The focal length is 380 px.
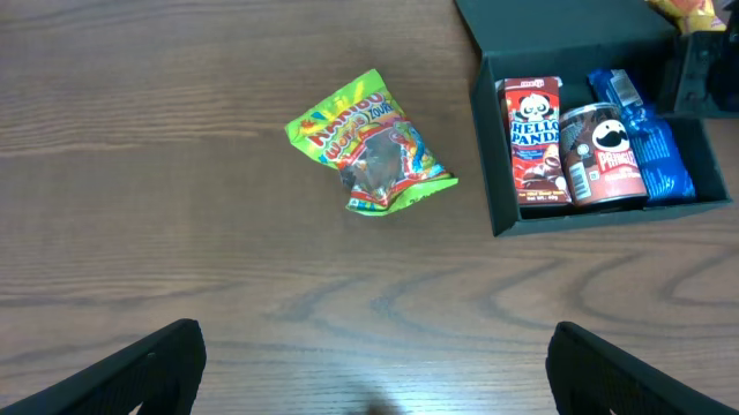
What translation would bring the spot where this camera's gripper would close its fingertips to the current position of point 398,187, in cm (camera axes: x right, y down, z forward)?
(3.0, -5.6, 32.0)

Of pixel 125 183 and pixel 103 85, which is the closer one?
pixel 125 183

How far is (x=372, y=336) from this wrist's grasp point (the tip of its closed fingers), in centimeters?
32.9

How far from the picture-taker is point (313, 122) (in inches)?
16.62

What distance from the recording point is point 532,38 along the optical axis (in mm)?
398

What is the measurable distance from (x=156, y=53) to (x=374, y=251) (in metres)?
0.406

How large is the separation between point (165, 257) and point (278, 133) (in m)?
0.201

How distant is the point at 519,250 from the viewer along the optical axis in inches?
16.46

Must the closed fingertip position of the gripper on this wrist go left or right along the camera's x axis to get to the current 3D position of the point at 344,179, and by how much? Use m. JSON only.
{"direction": "left", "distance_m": 0.031}

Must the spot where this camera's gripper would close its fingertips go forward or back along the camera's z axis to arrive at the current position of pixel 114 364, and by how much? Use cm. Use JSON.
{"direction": "back", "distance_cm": 2.8}

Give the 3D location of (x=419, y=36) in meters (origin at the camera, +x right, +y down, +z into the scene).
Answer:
(0.062, -0.225, 0.491)

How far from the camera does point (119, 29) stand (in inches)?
20.62

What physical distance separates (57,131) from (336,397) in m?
0.493

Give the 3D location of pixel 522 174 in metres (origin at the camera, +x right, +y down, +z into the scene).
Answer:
(0.155, -0.034, 0.386)

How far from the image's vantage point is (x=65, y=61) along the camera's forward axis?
51.6 centimetres

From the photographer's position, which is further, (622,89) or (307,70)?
(307,70)

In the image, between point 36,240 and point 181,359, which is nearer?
point 181,359

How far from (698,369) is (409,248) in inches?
12.52

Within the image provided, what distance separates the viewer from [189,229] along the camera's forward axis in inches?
17.63

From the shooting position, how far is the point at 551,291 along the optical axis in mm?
406

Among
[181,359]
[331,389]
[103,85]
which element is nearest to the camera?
[181,359]

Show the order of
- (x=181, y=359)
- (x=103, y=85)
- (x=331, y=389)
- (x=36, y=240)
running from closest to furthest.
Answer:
(x=181, y=359), (x=331, y=389), (x=36, y=240), (x=103, y=85)

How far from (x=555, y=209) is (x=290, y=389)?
1.118 ft

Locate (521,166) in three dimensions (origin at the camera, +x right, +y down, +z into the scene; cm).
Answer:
(15.4, -4.2, 38.8)

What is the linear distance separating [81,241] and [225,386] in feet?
0.831

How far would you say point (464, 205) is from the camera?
434 millimetres

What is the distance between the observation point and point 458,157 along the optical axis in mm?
448
